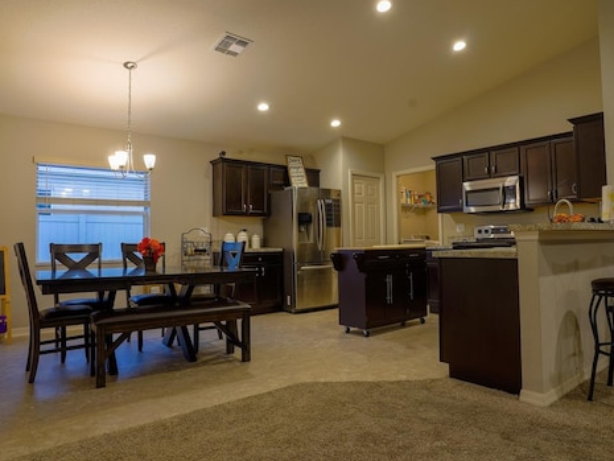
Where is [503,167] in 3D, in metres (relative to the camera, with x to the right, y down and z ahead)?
(2.42, -0.78, 5.22)

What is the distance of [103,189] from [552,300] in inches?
193

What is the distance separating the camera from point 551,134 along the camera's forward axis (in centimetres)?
500

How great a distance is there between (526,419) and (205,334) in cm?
321

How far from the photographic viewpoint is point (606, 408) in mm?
2301

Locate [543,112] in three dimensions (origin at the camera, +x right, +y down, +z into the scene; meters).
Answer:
(2.85, -1.41, 5.12)

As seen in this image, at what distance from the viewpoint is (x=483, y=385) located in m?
2.67

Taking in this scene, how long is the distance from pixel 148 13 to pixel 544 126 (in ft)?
14.7

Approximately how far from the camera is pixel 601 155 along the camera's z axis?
13.8 ft

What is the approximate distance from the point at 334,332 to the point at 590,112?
12.2 feet

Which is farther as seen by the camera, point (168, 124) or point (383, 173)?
point (383, 173)

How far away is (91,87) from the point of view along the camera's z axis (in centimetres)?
433

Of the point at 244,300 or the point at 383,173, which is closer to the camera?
the point at 244,300

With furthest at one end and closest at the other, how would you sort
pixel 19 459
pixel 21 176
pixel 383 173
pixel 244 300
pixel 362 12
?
1. pixel 383 173
2. pixel 244 300
3. pixel 21 176
4. pixel 362 12
5. pixel 19 459

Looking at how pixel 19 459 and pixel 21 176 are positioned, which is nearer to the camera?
pixel 19 459

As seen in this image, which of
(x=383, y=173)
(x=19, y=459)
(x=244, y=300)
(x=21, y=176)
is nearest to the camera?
(x=19, y=459)

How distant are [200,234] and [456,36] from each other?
13.0 ft

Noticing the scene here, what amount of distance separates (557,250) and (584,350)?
0.77 m

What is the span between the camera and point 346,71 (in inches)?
187

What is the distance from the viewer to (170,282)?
316cm

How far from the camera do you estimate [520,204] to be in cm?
500

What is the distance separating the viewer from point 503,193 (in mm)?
5119

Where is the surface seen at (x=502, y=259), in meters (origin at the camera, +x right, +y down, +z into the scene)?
(1.17, 0.17, 2.55)
